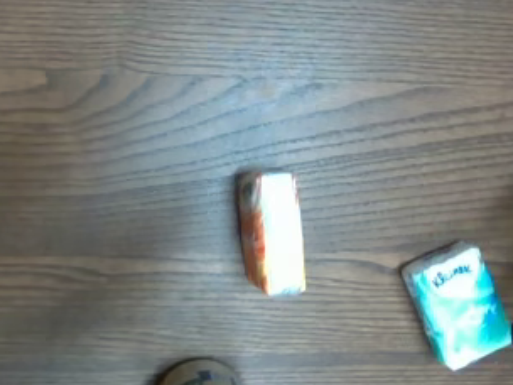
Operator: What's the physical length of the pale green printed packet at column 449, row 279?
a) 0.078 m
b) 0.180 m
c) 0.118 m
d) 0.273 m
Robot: a
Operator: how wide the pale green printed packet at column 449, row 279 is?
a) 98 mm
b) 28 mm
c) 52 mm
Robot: c
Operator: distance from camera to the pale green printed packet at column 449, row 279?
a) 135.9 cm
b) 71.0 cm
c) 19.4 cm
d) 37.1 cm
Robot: d
